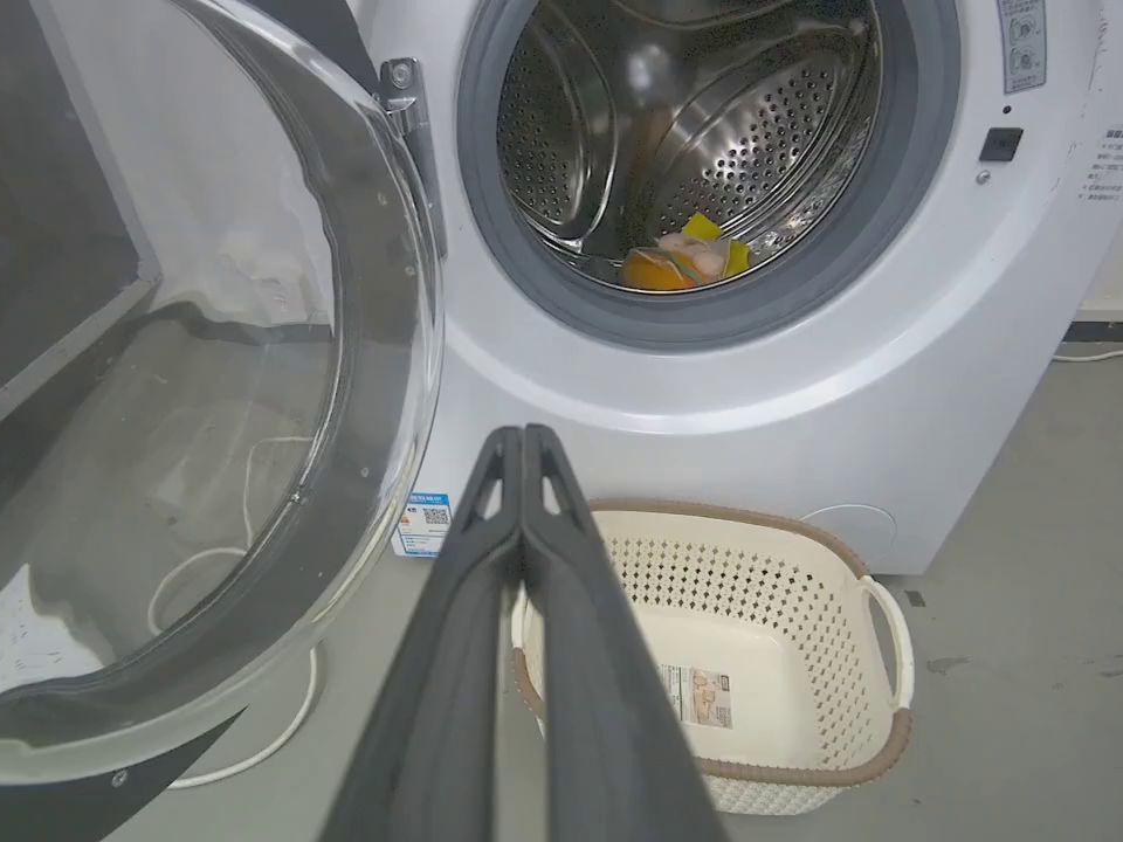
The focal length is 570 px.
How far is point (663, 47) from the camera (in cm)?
69.1
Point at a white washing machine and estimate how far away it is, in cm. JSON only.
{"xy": [806, 390], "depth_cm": 51.4}
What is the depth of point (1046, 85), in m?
0.355
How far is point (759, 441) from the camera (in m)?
0.537
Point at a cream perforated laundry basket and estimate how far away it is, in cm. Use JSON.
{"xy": [749, 588], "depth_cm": 60.8}
